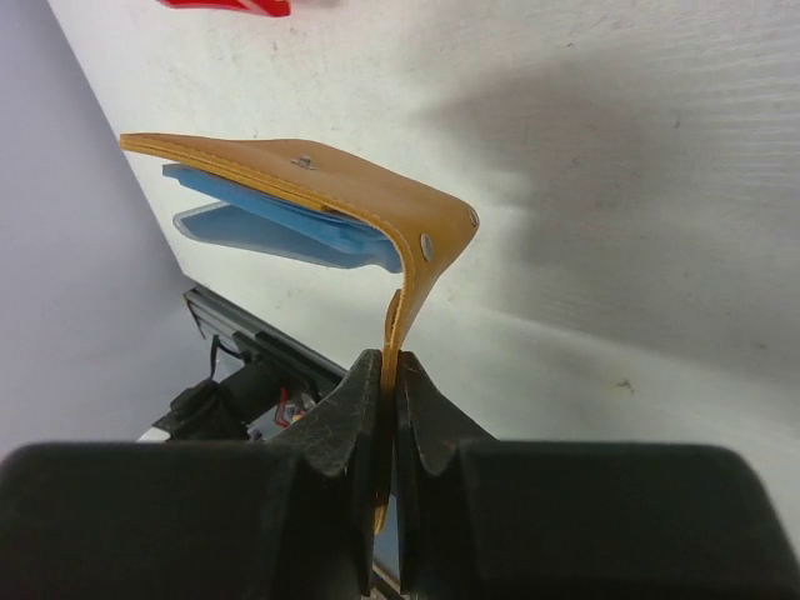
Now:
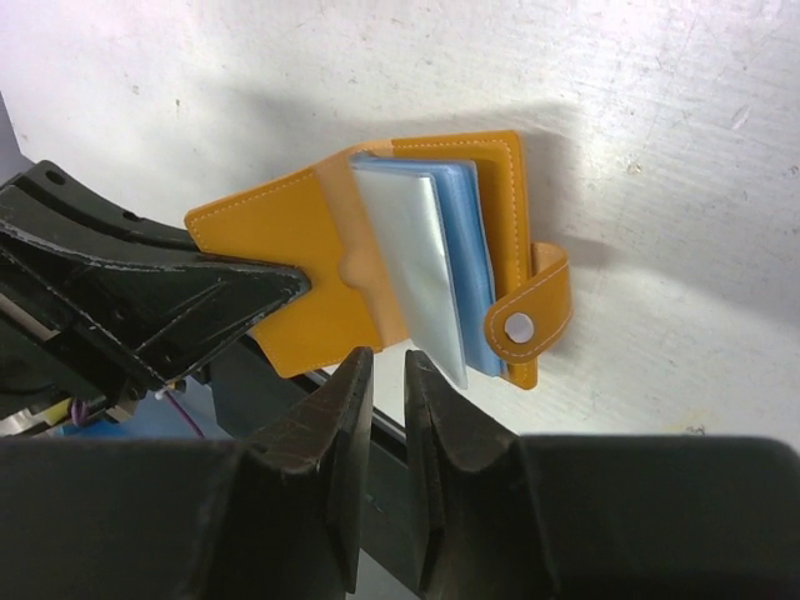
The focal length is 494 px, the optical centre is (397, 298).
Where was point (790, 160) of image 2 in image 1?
[569, 155]
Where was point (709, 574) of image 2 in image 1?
on the gripper
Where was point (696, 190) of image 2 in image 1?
[531, 192]
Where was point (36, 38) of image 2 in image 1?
[172, 195]
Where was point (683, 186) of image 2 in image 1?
[522, 192]
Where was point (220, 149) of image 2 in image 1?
hidden
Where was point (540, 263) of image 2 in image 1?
moved
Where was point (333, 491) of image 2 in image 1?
on the gripper
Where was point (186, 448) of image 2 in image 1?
on the gripper
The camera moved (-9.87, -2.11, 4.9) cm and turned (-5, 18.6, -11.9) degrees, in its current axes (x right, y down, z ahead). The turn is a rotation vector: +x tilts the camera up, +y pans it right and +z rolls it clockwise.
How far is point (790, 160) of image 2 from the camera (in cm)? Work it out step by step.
Match in image 1: (569, 155)
Lens distortion: small
With the camera's turn undone = (569, 155) rotated by (5, -18.6, 11.9) degrees = (434, 139)
Disparity in x = 434 - 790 = -356 px
Pixels from centre = 434 - 397 = 37 px
Depth = (focal length · move right - pixels from centre · move ahead) / disparity = (494 · (-9.87) - 37 · 4.9) / (-356) = (-4875.78 - 181.3) / (-356) = -5057.08 / (-356) = 14.2 cm
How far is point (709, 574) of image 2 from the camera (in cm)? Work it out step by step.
Match in image 1: it moves with the camera, so can't triangulate
Depth by eye ≈ 2.8 cm
